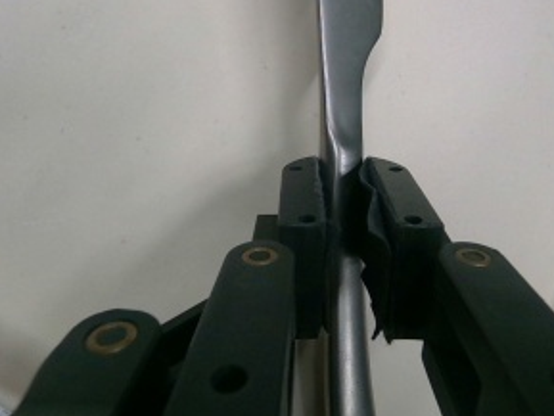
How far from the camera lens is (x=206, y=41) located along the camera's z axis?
0.110m

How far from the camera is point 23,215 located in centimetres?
9.7

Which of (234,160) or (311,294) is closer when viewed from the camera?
(311,294)

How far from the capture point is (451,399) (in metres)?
0.067

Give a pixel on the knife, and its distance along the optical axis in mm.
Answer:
[347,87], 99 mm

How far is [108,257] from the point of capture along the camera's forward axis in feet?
0.332

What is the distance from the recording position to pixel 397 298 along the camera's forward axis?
3.08 inches

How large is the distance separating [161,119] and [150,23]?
2.4 centimetres

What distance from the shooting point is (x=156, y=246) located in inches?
4.10

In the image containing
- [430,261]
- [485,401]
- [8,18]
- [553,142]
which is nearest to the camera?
[485,401]

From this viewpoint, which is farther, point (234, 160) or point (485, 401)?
point (234, 160)

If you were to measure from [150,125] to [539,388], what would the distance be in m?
0.095

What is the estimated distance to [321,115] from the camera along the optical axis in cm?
11.1

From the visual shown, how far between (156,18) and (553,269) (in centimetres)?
15.1

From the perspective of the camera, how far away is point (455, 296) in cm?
6.4

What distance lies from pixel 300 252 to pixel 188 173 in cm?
4.2

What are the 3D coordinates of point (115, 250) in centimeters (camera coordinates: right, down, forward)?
(-3.8, 1.0, 10.2)

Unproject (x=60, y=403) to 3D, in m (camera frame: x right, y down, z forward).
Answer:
(-0.025, 0.023, 0.050)
